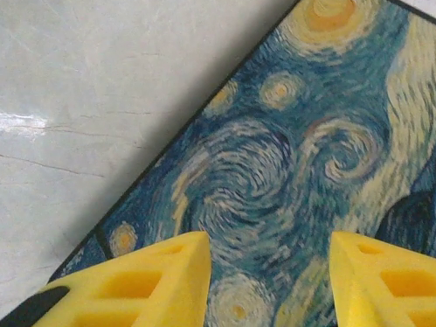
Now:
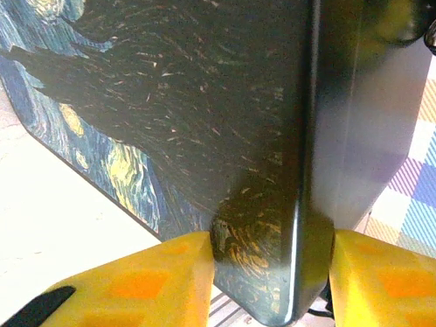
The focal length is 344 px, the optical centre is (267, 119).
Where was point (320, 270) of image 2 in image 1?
moved
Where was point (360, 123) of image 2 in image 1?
out of view
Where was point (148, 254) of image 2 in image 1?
on the gripper
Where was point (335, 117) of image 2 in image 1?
out of view
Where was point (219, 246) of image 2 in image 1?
moved
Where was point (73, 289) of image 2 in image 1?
on the gripper
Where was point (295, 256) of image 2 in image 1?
out of view
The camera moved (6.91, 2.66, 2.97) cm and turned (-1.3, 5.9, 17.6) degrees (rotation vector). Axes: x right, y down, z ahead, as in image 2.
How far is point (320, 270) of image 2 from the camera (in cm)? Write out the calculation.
In image 1: it moved, so can't triangulate
Estimated depth ≈ 8.9 cm
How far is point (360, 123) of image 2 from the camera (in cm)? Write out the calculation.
In image 1: out of view, so can't triangulate
Estimated depth ≈ 8.4 cm
